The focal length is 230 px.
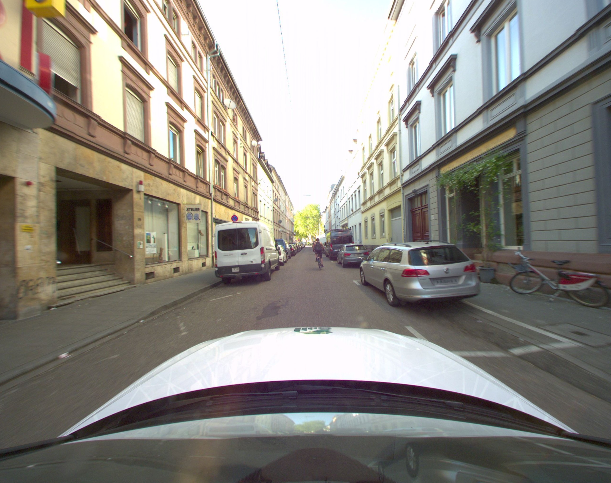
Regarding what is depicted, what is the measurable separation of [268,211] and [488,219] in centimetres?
3097

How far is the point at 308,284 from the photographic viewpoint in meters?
8.20

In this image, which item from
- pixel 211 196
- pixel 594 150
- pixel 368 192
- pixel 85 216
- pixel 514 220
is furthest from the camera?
pixel 368 192

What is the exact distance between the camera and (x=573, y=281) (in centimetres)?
438

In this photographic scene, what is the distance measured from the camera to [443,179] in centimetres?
852

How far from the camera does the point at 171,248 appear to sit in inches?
447

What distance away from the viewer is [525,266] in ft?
17.4

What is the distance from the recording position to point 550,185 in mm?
5245

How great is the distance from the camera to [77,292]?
6.44 metres

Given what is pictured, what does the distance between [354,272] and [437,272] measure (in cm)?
727

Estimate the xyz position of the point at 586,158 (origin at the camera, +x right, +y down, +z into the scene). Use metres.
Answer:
(5.67, -1.65, 4.53)

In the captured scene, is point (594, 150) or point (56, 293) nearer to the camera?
point (594, 150)

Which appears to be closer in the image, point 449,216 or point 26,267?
point 26,267

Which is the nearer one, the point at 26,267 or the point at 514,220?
the point at 26,267

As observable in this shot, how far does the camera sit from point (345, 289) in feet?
24.6

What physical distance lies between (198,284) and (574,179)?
1117 cm

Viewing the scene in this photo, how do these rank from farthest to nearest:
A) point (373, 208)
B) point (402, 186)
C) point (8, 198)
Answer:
point (373, 208) > point (402, 186) > point (8, 198)

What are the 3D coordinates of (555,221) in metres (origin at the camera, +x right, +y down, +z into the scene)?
(5.72, -0.45, 5.16)

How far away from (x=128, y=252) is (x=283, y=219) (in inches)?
1815

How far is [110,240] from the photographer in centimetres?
858

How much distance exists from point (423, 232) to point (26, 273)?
549 inches

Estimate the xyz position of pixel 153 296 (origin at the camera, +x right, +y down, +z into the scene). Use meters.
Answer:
(-4.53, 1.62, 6.96)

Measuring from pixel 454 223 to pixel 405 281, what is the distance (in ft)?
17.3
